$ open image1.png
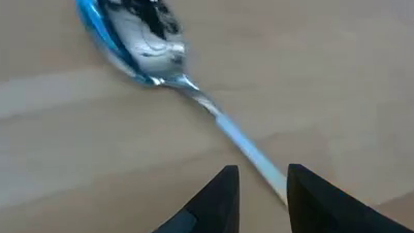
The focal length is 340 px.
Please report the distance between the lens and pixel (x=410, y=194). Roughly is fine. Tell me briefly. Somewhere near 160 mm.
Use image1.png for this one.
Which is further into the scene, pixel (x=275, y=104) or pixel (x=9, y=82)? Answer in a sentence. Pixel (x=275, y=104) lies farther out.
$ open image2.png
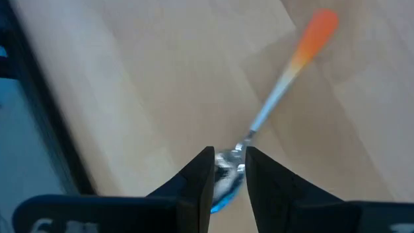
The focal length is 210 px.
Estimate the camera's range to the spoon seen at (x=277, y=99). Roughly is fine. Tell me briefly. Maybe 156 mm.
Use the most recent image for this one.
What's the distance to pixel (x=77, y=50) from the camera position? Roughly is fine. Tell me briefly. Roughly 224 mm from the viewpoint.
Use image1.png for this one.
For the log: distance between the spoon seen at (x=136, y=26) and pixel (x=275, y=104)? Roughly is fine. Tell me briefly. About 68 mm, straight-line.
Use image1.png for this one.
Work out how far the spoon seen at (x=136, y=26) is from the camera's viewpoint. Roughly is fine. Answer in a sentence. Its depth is about 130 mm.
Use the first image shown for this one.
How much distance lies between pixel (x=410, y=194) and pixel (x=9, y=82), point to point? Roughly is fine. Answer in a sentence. It comes to 184 mm.
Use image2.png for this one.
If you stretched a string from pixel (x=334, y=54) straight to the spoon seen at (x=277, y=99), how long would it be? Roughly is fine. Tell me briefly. Close to 47 mm.
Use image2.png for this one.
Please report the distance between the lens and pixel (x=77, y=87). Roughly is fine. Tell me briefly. Somewhere near 226 mm.
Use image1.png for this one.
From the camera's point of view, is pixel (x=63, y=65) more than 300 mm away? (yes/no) no
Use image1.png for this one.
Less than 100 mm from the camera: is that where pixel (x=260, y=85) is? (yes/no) no
